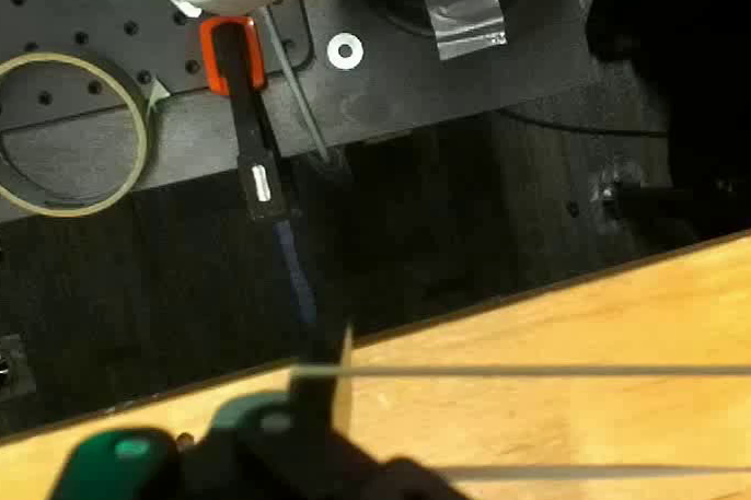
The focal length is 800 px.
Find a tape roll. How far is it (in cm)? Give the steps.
Pixel: (41, 200)
Opposite edges: (58, 54), (58, 217)
Size in pixels = 217 - 54 = 163 px
Physical size ~ 8.0 cm
Distance from the camera = focal length * physical size / size in pixels = 800 * 8.0 / 163 = 39.3 cm
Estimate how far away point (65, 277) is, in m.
1.221
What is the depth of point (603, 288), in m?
0.427
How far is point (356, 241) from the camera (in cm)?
125.0
